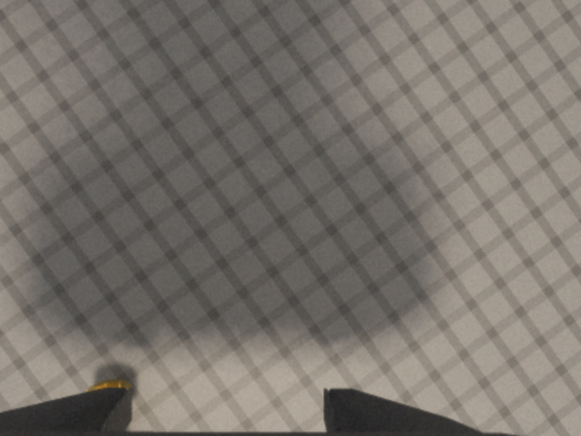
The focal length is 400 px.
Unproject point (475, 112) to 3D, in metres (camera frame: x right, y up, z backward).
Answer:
(0.056, 0.032, -0.123)

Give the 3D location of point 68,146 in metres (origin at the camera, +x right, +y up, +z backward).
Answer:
(-0.066, 0.021, -0.113)

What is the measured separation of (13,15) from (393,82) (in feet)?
0.376

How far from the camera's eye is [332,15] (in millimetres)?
118

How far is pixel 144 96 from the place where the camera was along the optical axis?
0.115 meters

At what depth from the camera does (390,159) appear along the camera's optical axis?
0.121 meters

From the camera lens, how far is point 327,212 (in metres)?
0.120

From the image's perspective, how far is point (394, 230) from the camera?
4.81 inches

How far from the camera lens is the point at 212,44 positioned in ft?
0.380

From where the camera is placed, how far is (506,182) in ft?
0.408

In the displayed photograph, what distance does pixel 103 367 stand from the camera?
4.58 inches

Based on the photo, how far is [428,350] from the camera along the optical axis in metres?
0.124

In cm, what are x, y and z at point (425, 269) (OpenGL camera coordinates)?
(4.0, -1.5, -12.3)
